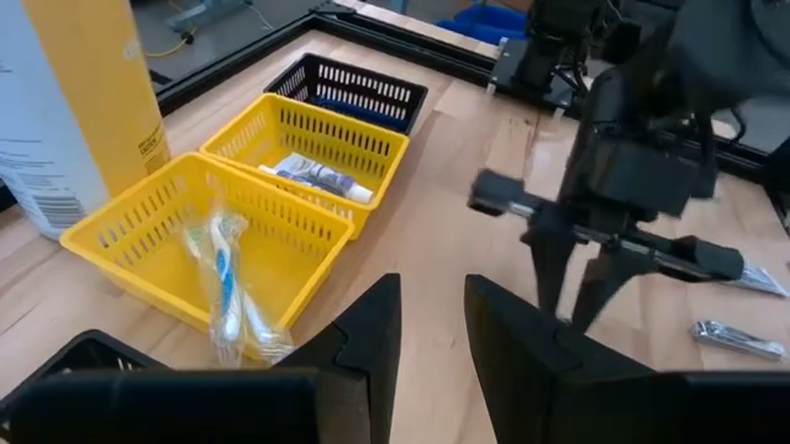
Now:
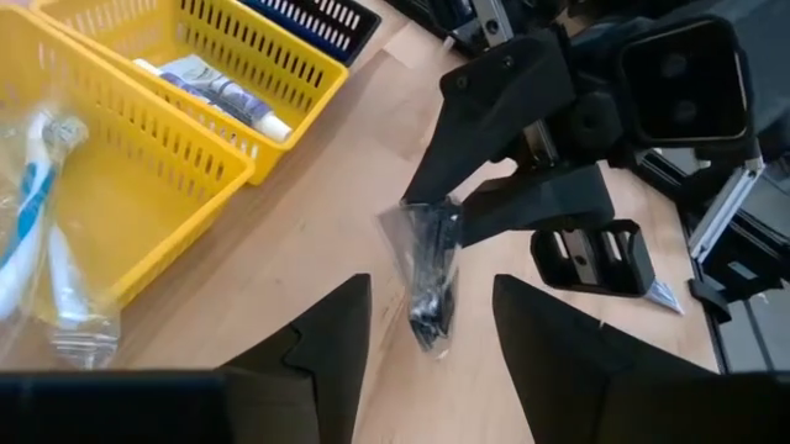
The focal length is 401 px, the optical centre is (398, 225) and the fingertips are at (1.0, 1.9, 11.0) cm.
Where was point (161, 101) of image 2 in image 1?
[283, 192]
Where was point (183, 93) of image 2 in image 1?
[293, 182]
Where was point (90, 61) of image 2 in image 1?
[236, 175]
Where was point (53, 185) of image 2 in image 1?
[234, 261]
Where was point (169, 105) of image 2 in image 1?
[288, 193]
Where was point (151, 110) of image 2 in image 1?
[278, 200]
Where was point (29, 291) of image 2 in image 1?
[241, 325]
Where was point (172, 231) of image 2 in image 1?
[306, 280]
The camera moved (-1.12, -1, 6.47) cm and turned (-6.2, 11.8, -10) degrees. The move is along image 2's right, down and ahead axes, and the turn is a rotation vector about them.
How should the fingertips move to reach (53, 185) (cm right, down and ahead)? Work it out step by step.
Same point in image 1: (234, 261)
Lens distortion: small
Corrected for the turn = (234, 261) rotated by (6.2, -11.8, 10) degrees = (127, 179)
Disparity in x = 127 − 53 = 74 px
Pixels from centre = 127 − 398 = -271 px
Depth = (focal length × move right − pixels from centre × move ahead) ÷ disparity = (401 × (-1.12) − (-271) × 6.47) ÷ 74 = (-449.12 − (-1753.37)) ÷ 74 = 1304.25 ÷ 74 = 17.6 cm
Right of the camera ≈ -15.3 cm
Down from the camera ≈ -1.8 cm
Offset = (right, down, depth) − fingertips = (-15.3, -1.8, 17.6) − (1.0, 1.9, 11.0) = (-16.3, -3.7, 6.6) cm
Is that point where the fingertips would close? no
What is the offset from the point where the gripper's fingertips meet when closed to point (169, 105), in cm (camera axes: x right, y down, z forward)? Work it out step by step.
Same point in image 1: (288, 193)
Lens distortion: small, but the parallax is too slight for a reliable depth
Estimated depth ≈ 21.3 cm
Right of the camera ≈ -12.3 cm
Down from the camera ≈ -6.5 cm
Offset = (right, down, depth) − fingertips = (-12.3, -6.5, 21.3) − (1.0, 1.9, 11.0) = (-13.3, -8.4, 10.3) cm
Is that point where the fingertips would close? no
